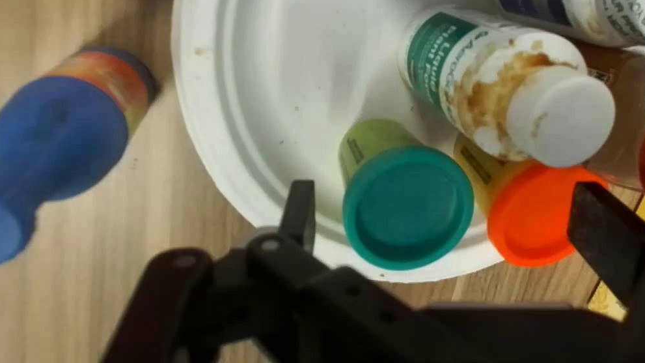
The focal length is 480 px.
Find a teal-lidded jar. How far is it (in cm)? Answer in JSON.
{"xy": [407, 206], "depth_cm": 18.2}
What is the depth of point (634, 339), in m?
0.077
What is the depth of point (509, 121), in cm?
13.4
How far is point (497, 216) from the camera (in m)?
0.187
